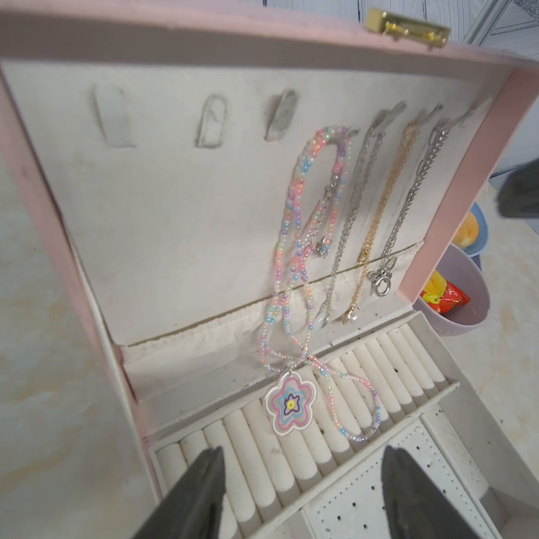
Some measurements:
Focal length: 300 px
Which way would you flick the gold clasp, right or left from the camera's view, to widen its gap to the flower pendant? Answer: Right
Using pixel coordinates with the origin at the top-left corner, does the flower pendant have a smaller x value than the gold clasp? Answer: Yes
